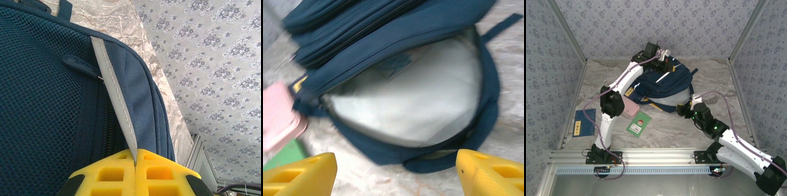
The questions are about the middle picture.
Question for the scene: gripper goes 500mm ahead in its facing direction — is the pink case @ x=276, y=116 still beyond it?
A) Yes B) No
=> B
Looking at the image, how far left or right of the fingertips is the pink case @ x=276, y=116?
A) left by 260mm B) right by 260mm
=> A
